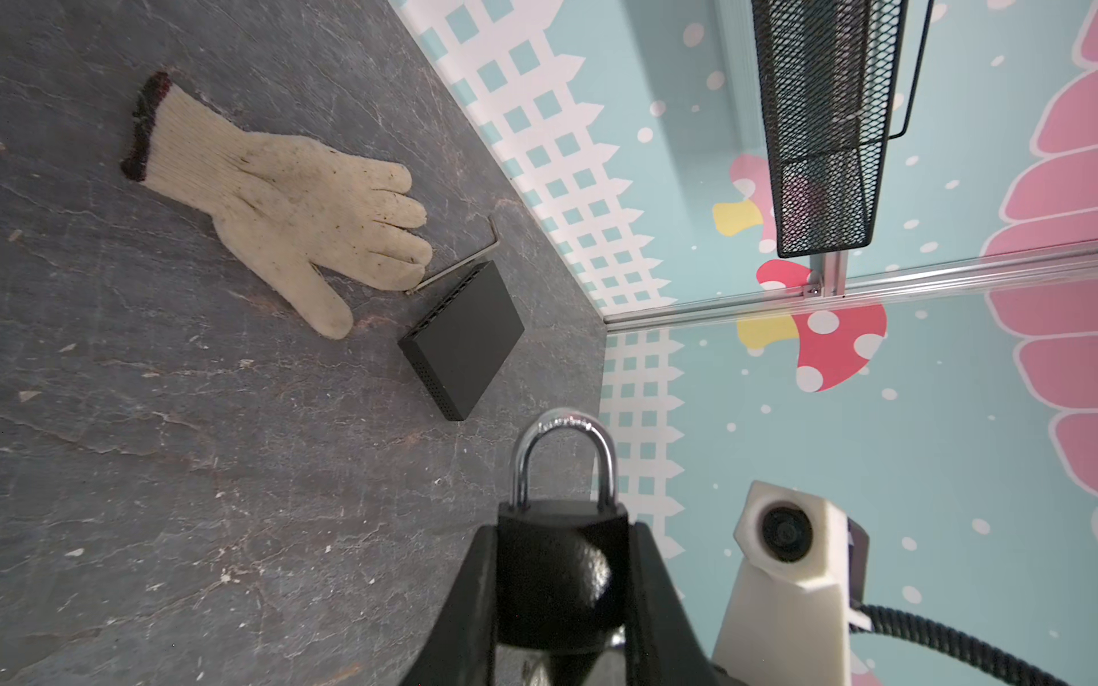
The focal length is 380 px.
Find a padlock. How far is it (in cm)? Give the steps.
Pixel: (562, 553)
Endpoints: (497, 530), (628, 530)
Apparent span = 628 - 497 = 131 px
Real span ≈ 3.0 cm
Depth = focal length · real span / apparent span = 380 · 3.0 / 131 = 8.7 cm
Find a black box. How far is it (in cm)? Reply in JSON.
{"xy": [459, 346], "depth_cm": 40.6}
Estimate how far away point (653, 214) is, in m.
0.646
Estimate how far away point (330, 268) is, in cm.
31.7
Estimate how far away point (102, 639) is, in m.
0.196
